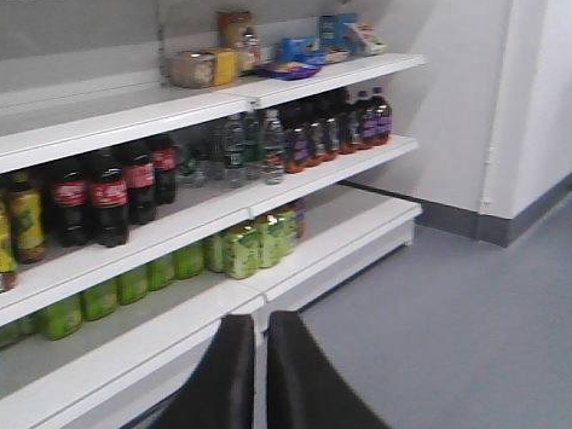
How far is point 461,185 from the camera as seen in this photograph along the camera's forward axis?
2.423 metres

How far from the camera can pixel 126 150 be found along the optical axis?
146.5 cm

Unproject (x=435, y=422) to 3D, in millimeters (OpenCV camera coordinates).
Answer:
(358, 500, 1476)

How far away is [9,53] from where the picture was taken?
132.2 centimetres

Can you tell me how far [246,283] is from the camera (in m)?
1.746

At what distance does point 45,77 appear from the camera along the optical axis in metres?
1.405

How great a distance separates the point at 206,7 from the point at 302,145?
1.646 feet

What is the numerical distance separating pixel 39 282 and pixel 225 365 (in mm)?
1264

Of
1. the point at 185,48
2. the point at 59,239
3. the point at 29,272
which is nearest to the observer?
the point at 29,272

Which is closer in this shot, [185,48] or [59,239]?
[59,239]

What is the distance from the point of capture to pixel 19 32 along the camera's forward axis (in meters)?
1.324

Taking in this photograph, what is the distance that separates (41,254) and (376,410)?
2.893 feet

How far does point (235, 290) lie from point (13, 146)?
77.1cm

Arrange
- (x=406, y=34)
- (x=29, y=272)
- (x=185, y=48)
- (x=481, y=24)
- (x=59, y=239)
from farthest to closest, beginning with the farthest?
(x=406, y=34)
(x=481, y=24)
(x=185, y=48)
(x=59, y=239)
(x=29, y=272)

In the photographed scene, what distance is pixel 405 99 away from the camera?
245.3cm

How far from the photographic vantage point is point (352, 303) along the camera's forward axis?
1948 mm

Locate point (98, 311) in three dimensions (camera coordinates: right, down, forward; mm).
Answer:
(-486, 251, 1536)

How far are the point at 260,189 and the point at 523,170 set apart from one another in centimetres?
111.6

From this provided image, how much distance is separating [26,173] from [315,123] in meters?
0.917

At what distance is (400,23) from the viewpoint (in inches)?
93.01

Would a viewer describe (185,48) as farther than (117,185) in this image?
Yes

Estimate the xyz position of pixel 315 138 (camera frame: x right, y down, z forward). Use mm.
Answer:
(91, -245, 1920)

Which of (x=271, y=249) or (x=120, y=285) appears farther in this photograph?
(x=271, y=249)
